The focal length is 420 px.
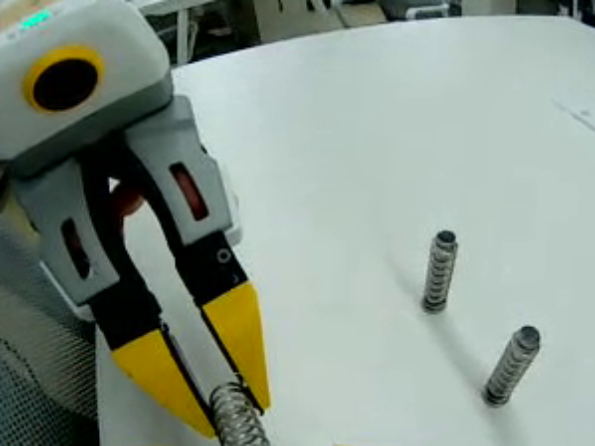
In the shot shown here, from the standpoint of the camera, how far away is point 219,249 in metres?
0.157

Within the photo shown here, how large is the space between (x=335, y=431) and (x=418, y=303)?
0.103m

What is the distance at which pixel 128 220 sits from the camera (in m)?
0.375

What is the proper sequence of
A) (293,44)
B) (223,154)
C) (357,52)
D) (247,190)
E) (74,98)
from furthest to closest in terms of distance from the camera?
(293,44), (357,52), (223,154), (247,190), (74,98)

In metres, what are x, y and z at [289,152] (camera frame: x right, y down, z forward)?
(-0.008, -0.074, 0.433)

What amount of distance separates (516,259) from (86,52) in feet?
0.982

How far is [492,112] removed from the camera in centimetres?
46.4

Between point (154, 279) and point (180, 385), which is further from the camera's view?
point (154, 279)

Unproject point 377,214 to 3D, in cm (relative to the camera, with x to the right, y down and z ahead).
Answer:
(6.6, -0.8, 34.2)

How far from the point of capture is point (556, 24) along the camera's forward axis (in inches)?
33.02

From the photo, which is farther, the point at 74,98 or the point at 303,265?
the point at 303,265

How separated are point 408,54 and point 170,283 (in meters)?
0.552

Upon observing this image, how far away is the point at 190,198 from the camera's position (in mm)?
162

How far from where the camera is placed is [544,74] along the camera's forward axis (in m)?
0.561

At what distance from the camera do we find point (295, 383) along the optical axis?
23.3 centimetres

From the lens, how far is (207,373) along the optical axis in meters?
0.243

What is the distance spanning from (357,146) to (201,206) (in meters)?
0.293

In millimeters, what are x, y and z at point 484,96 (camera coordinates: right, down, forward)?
(249, -169, 501)

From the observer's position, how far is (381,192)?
1.196 ft

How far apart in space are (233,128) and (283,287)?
264mm

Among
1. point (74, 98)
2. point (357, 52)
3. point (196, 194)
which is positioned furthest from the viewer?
point (357, 52)

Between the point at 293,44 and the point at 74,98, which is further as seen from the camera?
the point at 293,44

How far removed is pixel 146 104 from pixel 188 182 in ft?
0.120
